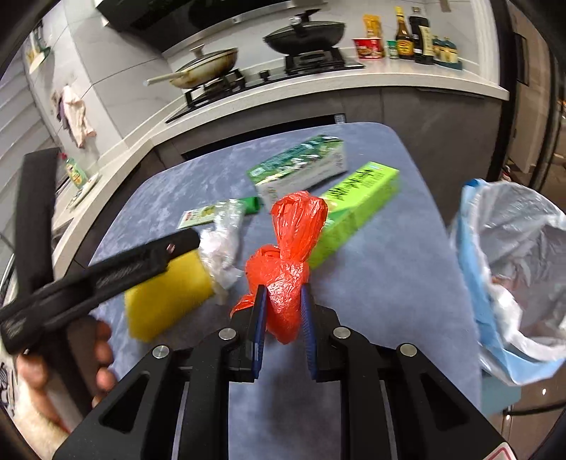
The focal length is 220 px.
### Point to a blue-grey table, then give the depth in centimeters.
(382, 283), 17.3 centimeters

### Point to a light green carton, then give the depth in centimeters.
(357, 209), 20.2 centimeters

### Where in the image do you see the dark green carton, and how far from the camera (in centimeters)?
(301, 166), 24.0 centimeters

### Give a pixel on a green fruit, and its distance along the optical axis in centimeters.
green fruit not visible

